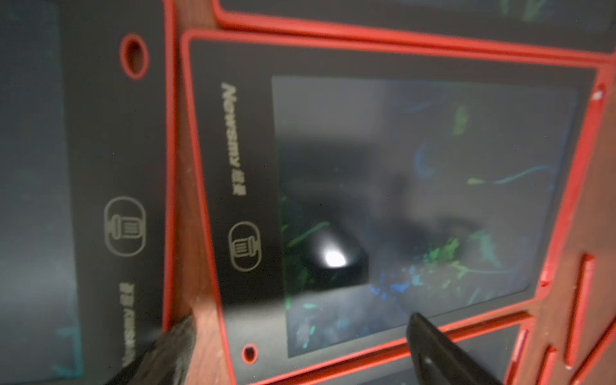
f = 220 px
Could you check if the point at (49, 296) is closer to the camera than 30 millimetres? (Y/N) -> N
Could you check if the point at (537, 38) is closer to the camera than 48 millimetres? (Y/N) -> N
Could you check if the point at (121, 348) is closer to the camera than 140 millimetres? (Y/N) -> Y
Could you check if the point at (556, 166) is closer to the camera than 300 millimetres? (Y/N) -> Y
Could you check if the point at (411, 172) is closer to the camera than 200 millimetres? (Y/N) -> Y
Could you check if the point at (49, 87) is closer to the camera than 48 millimetres? (Y/N) -> N
